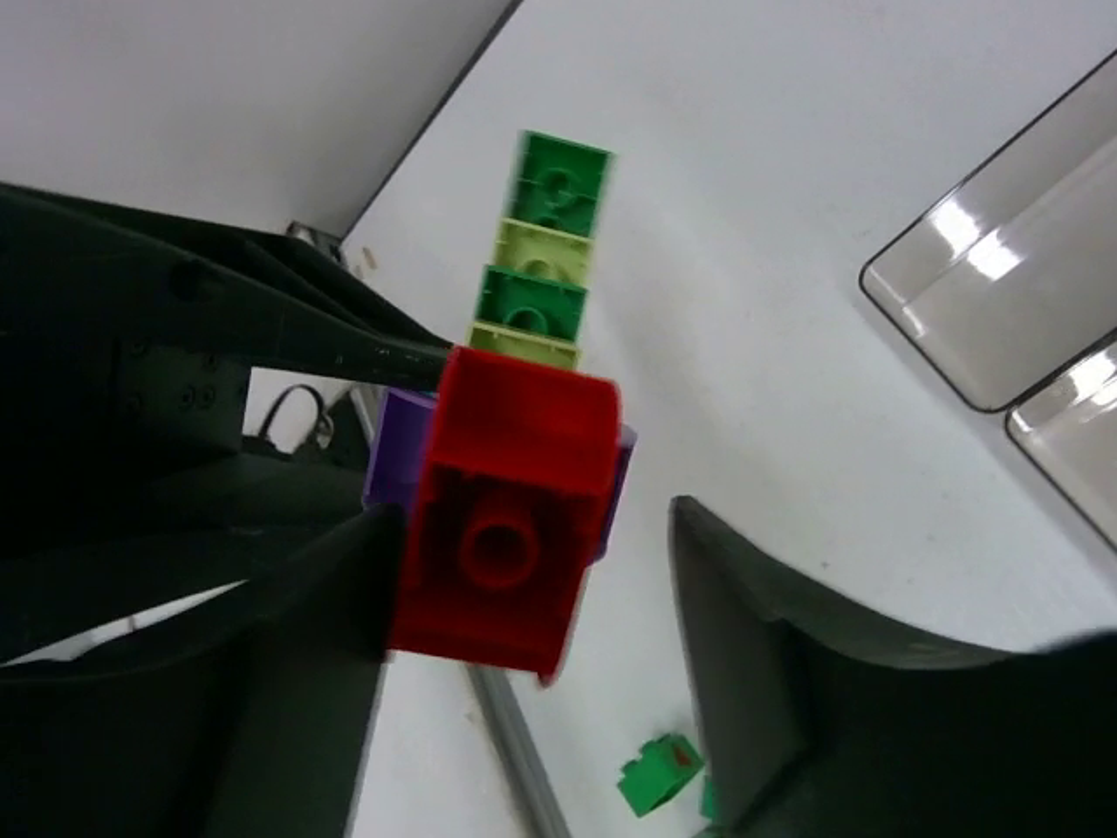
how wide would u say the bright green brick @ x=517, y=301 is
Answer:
roughly 0.012 m
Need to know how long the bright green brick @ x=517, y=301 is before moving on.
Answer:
roughly 0.023 m
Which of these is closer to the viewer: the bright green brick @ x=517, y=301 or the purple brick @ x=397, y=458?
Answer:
the bright green brick
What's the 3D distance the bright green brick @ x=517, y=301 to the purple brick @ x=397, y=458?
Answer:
roughly 0.054 m
